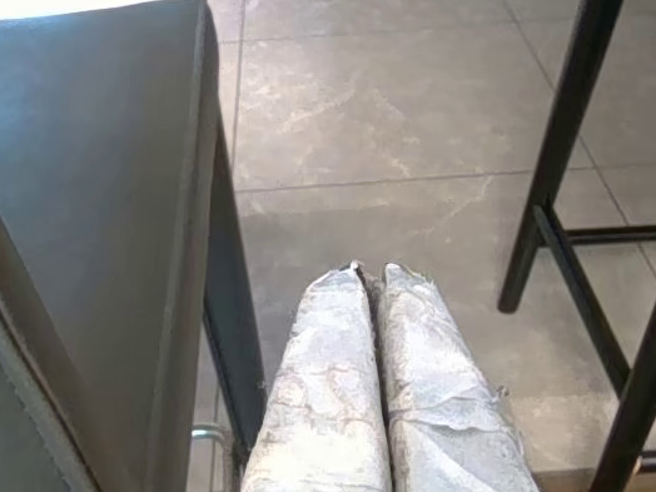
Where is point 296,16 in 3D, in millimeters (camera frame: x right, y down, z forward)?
(-78, -532, 1968)

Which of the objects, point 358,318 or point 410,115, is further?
point 410,115

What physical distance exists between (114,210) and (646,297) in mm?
986

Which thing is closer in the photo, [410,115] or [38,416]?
[38,416]

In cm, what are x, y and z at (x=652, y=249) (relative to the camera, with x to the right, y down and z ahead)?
(48.0, 0.8, 122.5)

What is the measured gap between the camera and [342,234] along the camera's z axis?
4.232 ft

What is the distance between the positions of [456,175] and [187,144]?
1.087 m

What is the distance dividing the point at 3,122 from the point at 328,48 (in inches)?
58.89

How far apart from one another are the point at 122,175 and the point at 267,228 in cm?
97.2

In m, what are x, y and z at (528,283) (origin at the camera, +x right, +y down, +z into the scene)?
(0.287, 0.056, 1.178)

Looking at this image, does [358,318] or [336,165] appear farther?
[336,165]

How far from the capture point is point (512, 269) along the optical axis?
1076mm

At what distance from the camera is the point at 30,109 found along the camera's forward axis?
39.0 cm

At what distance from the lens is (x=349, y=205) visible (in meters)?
1.352

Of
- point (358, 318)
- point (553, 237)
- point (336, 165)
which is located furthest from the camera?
point (336, 165)

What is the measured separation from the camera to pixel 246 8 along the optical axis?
2.039m

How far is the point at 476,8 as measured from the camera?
77.25 inches

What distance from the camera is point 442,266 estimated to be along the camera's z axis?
1.221 m

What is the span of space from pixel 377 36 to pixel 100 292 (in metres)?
1.660

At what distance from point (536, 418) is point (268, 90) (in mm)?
959

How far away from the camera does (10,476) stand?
12.8cm

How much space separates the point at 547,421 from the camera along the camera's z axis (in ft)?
3.192

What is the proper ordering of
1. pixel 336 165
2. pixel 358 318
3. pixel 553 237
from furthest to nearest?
pixel 336 165 → pixel 553 237 → pixel 358 318
